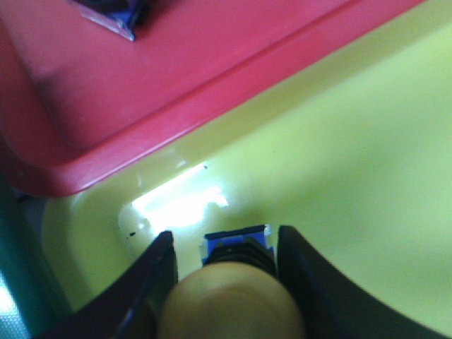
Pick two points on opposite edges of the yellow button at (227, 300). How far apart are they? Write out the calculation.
True size: about 3.1 cm
Opposite edges: (166, 300), (293, 300)
Size in the image = 293 - 166 = 127 px
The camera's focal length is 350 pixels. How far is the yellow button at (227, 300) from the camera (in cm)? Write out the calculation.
Distance = focal length * true size / size in the image = 350 * 3.1 / 127 = 8.5 cm
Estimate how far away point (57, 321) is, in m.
0.123
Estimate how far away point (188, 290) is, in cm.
8.4
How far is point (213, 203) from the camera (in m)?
0.182
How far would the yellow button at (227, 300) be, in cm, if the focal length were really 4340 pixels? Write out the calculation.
Distance = focal length * true size / size in the image = 4340 * 3.1 / 127 = 105.9 cm
